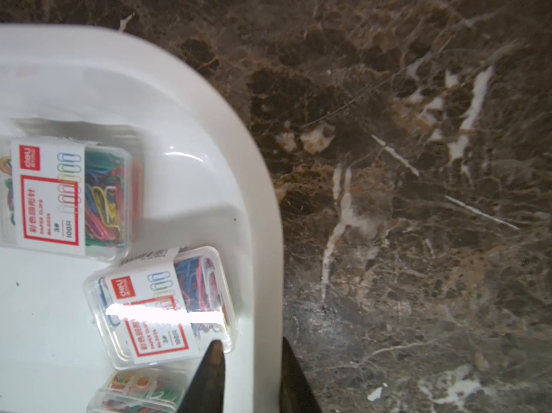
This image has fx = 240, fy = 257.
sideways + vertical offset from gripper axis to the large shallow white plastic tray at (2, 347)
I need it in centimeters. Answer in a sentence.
The in-plane displacement from the gripper axis to the large shallow white plastic tray at (2, 347) amounts to 16.5 centimeters to the left and 5.9 centimeters down.
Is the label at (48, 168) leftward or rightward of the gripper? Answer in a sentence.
To grasp the label at (48, 168), the jaws have to slide left.
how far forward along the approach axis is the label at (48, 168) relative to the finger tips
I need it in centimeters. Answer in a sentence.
Along the gripper's pointing direction, the label at (48, 168) lies ahead of the fingertips by 4.4 centimeters.
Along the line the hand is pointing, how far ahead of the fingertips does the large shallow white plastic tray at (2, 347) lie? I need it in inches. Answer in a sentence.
Depth-wise, along the approach, the large shallow white plastic tray at (2, 347) lies in front of the fingers by 1.8 inches.
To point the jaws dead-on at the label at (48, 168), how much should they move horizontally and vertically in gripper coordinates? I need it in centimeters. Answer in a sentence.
To line the gripper up with the label at (48, 168) in its own frame, it should move 9.1 centimeters to the left and 5.7 centimeters up.
